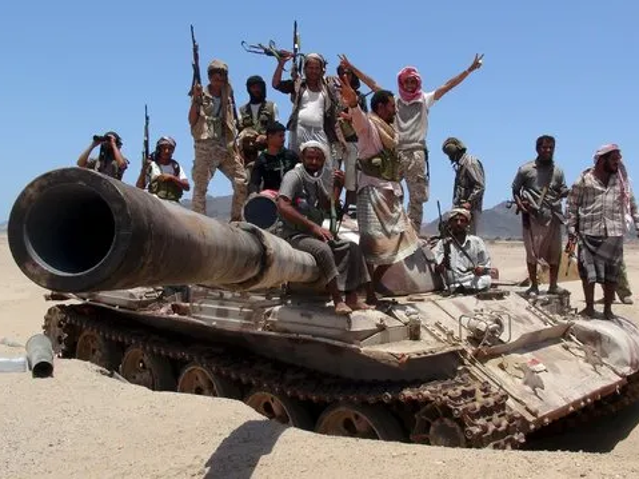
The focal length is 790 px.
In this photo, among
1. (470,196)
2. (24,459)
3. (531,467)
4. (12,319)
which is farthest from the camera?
(12,319)

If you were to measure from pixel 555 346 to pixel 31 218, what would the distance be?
18.6 feet

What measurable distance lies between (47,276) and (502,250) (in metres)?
43.7

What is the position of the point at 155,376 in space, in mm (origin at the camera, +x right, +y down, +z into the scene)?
(-1806, 1514, 8735)

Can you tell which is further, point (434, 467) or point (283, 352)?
point (283, 352)

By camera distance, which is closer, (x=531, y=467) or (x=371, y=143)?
(x=531, y=467)

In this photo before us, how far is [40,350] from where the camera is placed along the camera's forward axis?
8.23m

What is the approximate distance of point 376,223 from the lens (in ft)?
22.9

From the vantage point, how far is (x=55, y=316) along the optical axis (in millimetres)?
10611

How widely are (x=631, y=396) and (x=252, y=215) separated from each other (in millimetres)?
4447

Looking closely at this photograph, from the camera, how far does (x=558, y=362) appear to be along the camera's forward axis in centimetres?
707

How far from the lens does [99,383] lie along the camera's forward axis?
7.55m

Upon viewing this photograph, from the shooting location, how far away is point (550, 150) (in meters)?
9.41

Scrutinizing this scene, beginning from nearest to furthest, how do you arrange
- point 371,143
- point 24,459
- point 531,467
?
point 531,467 < point 24,459 < point 371,143

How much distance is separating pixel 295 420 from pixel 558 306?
329 centimetres

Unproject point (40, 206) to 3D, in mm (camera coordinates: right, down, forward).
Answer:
(-1068, -128, 3054)

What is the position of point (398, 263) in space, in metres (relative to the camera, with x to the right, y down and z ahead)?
(0.79, 0.24, 7.92)

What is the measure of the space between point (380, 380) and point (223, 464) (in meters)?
1.71

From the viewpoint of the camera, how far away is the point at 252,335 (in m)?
7.21

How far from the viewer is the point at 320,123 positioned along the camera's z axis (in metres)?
9.14

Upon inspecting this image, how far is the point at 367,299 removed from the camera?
23.0ft

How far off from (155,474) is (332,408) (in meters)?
1.85
